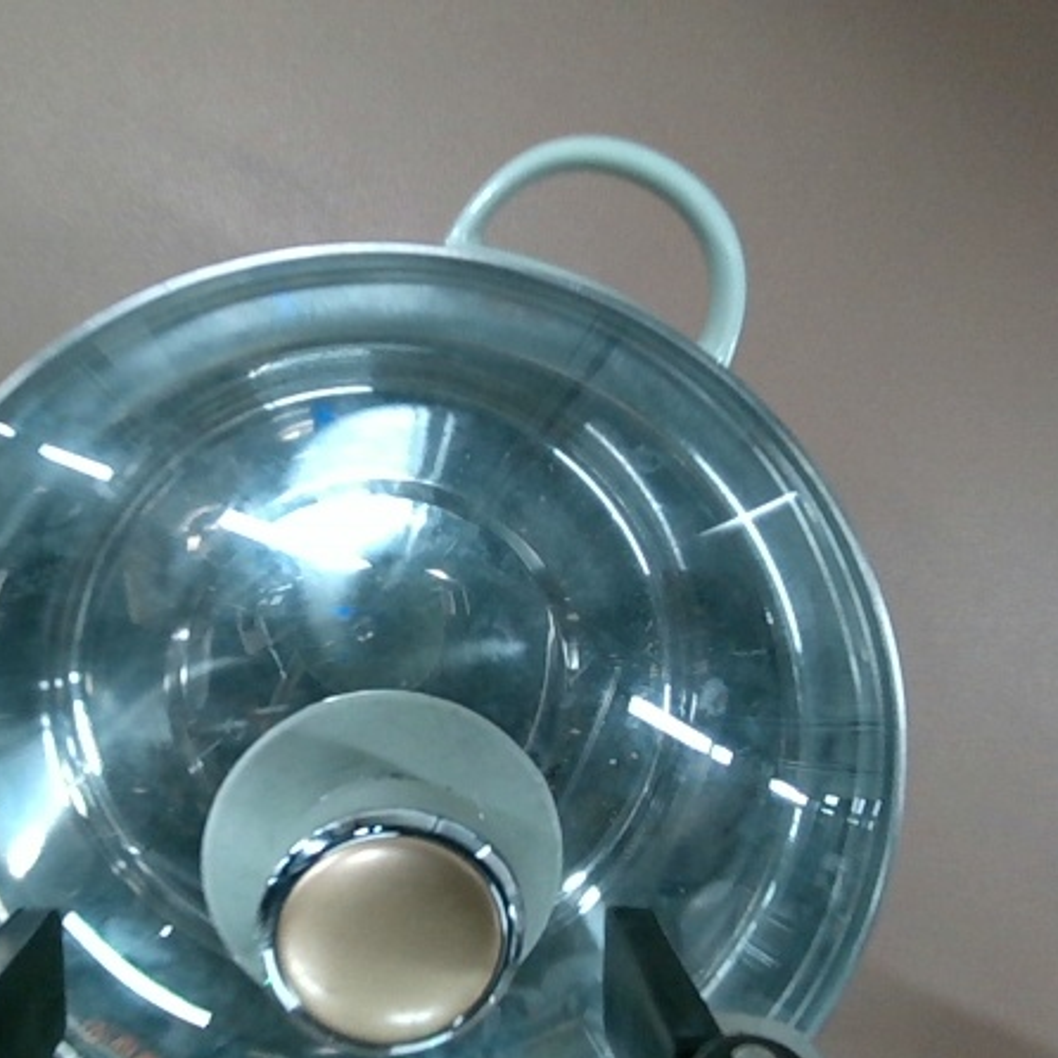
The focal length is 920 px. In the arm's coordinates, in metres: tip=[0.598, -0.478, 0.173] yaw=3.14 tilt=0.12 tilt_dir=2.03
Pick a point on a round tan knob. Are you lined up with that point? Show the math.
Round tan knob: at (387, 933)
Going straight down, the gripper lands at: (336, 927)
Gap right in the image ≈ 0.008 m
Gap up in the image ≈ 0.007 m
Image right, in the arm's axes = (cos(yaw), sin(yaw)) = (cos(3.14), sin(3.14)) = (-1.000, 0.002)
Image up, in the arm's axes = (-sin(yaw), cos(yaw)) = (-0.002, -1.000)
Move = gap right · image right + gap up · image up = 0.008 · (-1.000, 0.002) + 0.007 · (-0.002, -1.000) = (-0.008, -0.007) m
Target = tip + move = (0.598, -0.478) + (-0.008, -0.007) = (0.590, -0.485) m
Length of the move = √((-0.008)² + (-0.007)²) = 0.011 m
Lined up (within 0.02 m)? 0.011 < 0.02, so yes
